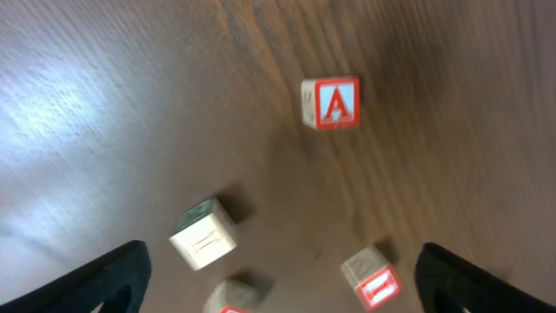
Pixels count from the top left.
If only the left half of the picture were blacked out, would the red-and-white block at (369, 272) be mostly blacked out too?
No.
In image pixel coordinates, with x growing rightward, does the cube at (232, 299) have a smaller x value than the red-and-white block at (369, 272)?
Yes.
